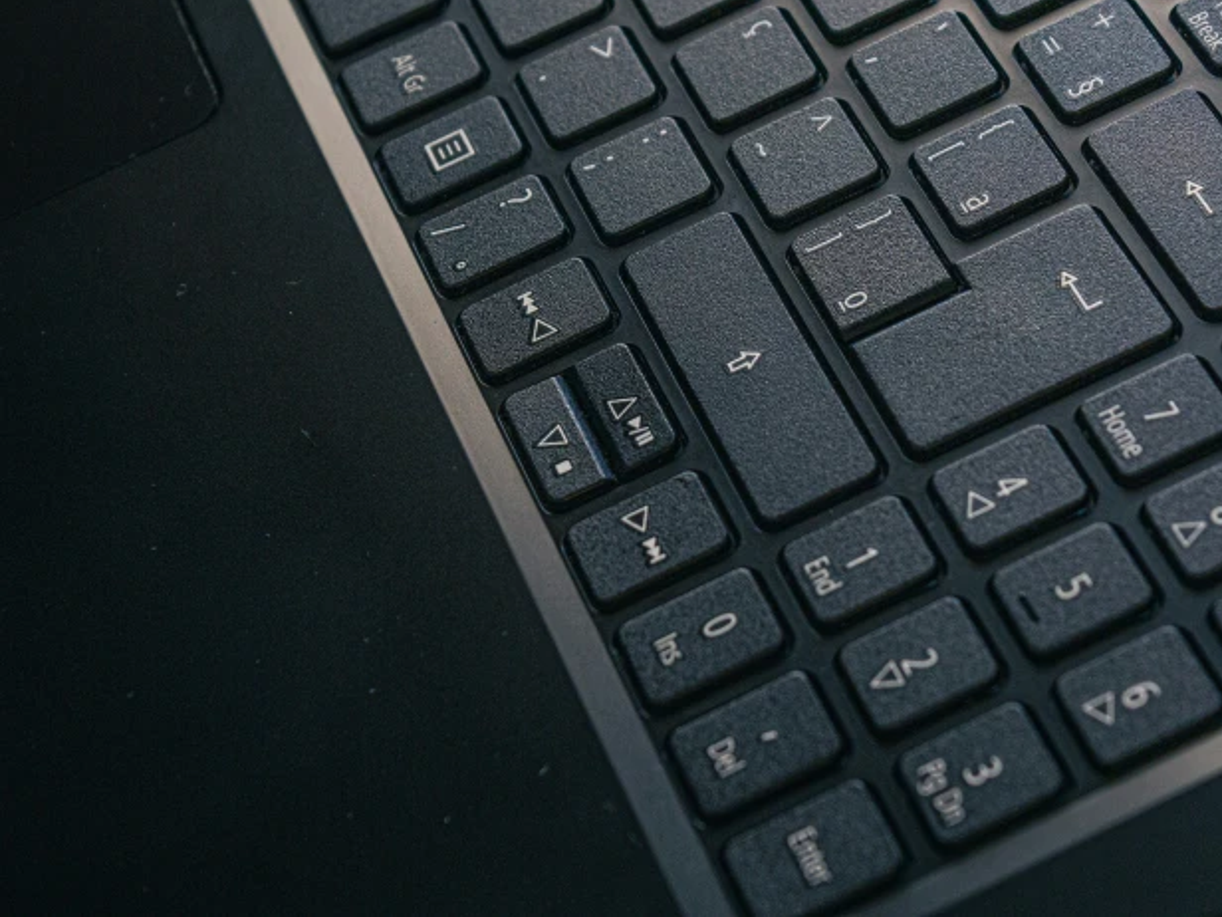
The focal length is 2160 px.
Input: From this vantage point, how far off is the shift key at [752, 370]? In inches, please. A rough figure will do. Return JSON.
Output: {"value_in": 10}
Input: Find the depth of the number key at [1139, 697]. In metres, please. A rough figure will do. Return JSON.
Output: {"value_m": 0.23}
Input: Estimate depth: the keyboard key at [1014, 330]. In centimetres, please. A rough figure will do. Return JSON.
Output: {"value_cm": 24}
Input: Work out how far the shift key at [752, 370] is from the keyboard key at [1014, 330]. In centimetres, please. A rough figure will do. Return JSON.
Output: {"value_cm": 3}
